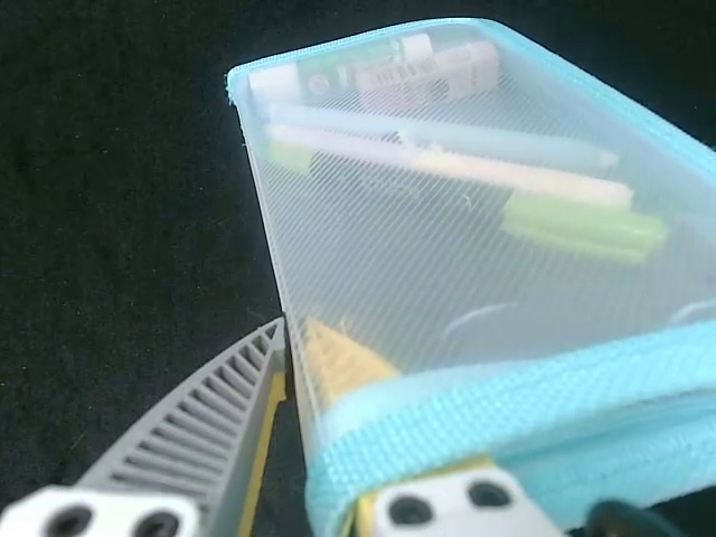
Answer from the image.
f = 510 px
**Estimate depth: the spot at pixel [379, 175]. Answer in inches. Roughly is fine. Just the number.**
8

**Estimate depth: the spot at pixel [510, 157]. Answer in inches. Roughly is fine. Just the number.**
8

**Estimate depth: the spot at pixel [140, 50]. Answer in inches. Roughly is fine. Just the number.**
10

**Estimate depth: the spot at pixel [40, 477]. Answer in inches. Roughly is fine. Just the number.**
10

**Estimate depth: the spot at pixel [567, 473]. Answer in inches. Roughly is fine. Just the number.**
4

